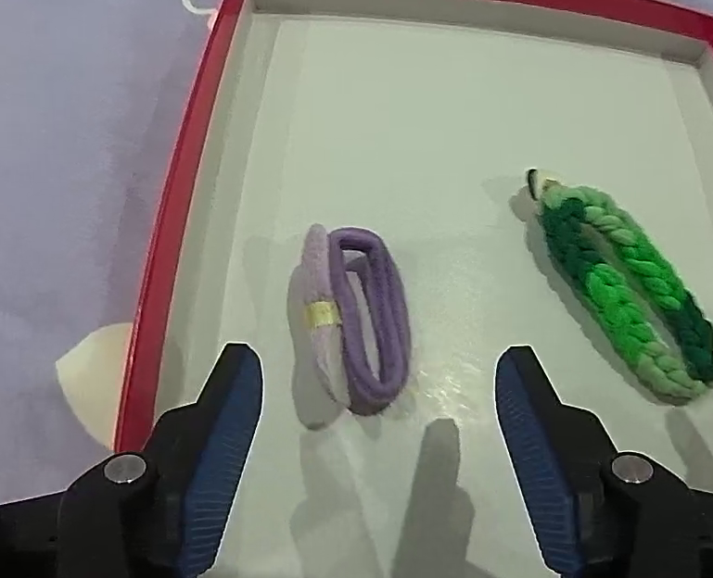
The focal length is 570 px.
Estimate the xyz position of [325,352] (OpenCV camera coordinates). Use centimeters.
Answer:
(-0.8, 1.7, 14.9)

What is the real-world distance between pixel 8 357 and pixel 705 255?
0.233m

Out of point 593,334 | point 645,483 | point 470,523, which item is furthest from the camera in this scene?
point 593,334

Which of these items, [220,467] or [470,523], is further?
[470,523]

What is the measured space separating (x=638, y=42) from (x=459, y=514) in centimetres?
20.2

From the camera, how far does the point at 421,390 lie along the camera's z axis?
0.158 meters

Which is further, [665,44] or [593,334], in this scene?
[665,44]

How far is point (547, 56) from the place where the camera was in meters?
0.208

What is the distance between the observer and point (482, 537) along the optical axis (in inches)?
5.65

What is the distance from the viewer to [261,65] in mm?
196

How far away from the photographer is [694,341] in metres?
0.157

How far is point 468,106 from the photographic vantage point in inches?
7.70

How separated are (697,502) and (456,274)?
11.0 centimetres

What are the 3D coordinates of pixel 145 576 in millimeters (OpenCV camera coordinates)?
(-30, 41, 70)

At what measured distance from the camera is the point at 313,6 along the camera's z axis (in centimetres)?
20.4

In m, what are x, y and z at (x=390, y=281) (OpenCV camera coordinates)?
(0.009, -0.002, 0.156)

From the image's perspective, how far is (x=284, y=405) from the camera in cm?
15.4

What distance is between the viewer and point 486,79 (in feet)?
0.659

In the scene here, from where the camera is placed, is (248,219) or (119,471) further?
(248,219)

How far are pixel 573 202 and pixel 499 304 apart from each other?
39mm

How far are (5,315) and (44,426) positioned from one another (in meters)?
0.037

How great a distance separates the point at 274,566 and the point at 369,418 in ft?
0.159

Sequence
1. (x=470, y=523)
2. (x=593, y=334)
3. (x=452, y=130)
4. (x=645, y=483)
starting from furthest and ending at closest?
1. (x=452, y=130)
2. (x=593, y=334)
3. (x=470, y=523)
4. (x=645, y=483)
